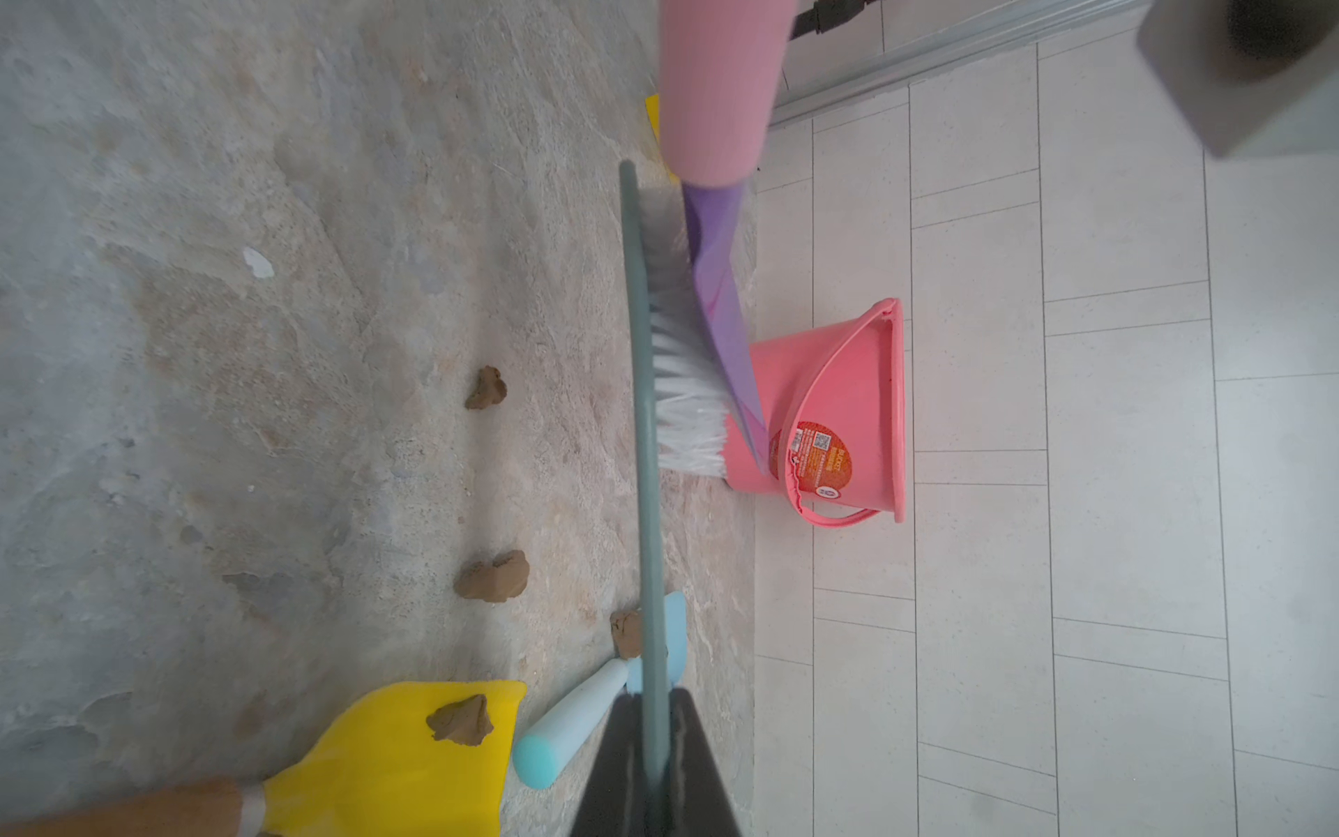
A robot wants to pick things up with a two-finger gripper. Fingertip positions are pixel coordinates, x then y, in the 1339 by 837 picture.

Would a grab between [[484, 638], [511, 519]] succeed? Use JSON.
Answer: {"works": true}

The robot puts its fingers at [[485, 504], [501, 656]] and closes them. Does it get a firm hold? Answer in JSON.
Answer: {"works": false, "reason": "blocked"}

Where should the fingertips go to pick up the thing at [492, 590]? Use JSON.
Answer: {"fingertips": [[485, 532], [497, 631]]}

